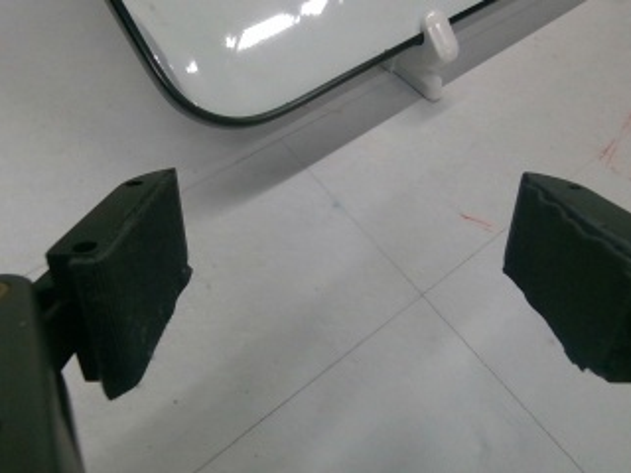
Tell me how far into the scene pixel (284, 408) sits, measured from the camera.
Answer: 13.8 centimeters or so.
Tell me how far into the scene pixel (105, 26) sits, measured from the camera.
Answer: 22.9 centimeters or so.
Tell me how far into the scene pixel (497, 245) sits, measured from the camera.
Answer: 17.1 centimeters or so.
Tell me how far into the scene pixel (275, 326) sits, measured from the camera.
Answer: 15.2 centimeters or so.
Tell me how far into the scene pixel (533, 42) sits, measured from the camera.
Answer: 23.5 centimeters or so.
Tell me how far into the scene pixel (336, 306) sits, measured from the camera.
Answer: 15.6 centimeters or so.
